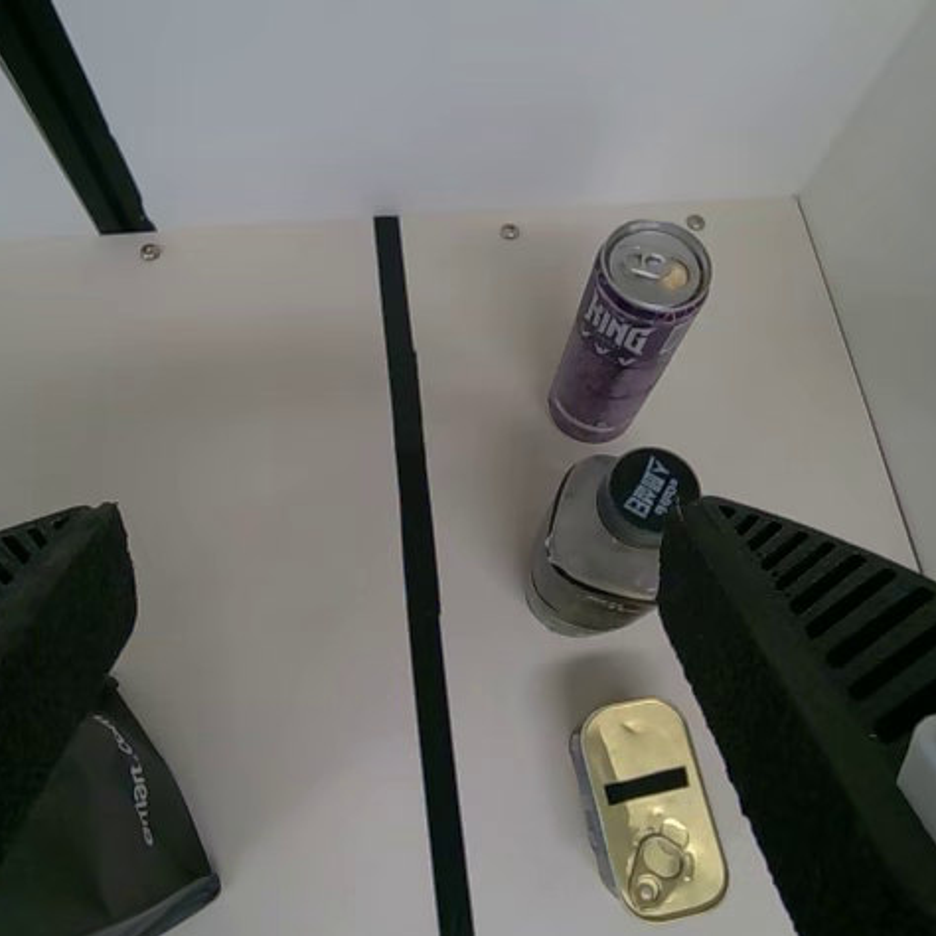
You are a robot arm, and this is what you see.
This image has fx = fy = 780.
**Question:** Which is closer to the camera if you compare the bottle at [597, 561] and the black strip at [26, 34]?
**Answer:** the bottle

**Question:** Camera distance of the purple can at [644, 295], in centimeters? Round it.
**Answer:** 37 centimeters

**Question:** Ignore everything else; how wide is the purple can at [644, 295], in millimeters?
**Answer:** 53 millimeters

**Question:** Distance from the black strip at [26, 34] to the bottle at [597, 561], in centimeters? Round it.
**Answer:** 40 centimeters

